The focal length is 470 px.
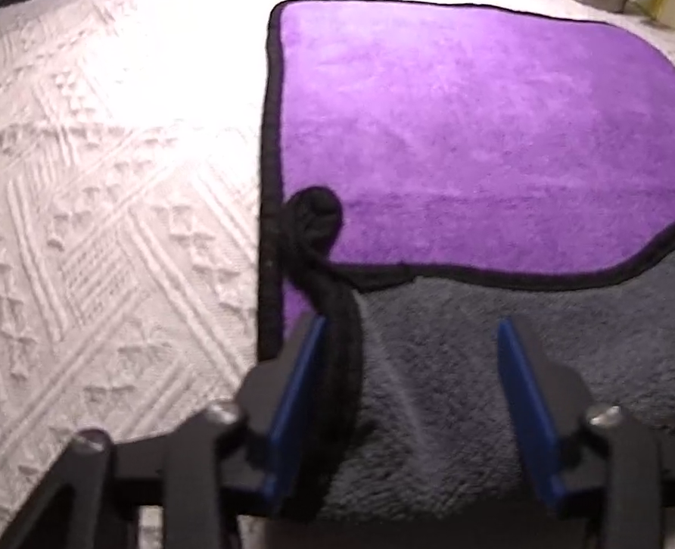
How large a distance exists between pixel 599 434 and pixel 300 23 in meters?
0.261

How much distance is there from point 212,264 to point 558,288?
4.62 inches

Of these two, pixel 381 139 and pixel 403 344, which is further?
pixel 381 139

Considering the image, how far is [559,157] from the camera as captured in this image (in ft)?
0.620

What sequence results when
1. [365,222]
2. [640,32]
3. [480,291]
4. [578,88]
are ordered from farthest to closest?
[640,32] → [578,88] → [365,222] → [480,291]

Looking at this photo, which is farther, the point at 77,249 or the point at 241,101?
the point at 241,101

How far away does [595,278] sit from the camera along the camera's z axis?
14.7 centimetres

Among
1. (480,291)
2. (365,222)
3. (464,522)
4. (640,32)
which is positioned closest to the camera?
(464,522)

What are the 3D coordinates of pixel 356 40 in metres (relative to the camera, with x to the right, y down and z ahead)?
(0.008, -0.132, 0.240)

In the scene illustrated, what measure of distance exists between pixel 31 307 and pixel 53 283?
0.49 inches

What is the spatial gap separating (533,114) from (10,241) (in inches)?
9.66

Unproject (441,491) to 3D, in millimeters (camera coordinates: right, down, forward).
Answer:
(21, 49, 94)

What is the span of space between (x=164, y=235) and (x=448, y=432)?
0.379 ft

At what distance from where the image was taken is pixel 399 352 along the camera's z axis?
120mm

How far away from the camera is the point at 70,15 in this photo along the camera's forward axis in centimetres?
25.7

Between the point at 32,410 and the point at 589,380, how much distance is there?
0.164 metres

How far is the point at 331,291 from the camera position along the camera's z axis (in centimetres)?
13.6

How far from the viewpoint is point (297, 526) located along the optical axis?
0.356 ft

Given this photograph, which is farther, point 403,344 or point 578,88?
point 578,88

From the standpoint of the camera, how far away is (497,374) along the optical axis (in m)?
0.114

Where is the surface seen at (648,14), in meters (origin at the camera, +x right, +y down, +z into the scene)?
(0.311, -0.259, 0.337)

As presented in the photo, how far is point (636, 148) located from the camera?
19.7 centimetres

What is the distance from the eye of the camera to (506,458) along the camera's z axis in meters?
0.096
